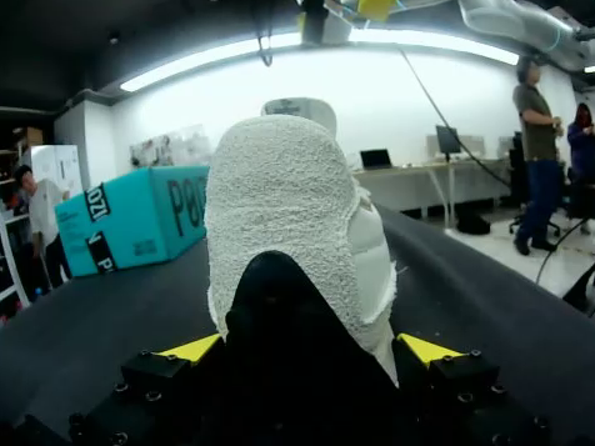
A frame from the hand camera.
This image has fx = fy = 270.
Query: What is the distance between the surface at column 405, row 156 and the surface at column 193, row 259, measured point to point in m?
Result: 3.27
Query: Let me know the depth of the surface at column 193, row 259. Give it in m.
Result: 0.39
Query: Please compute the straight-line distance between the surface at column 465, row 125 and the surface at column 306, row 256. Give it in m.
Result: 4.05
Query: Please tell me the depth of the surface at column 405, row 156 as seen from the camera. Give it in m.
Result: 3.13
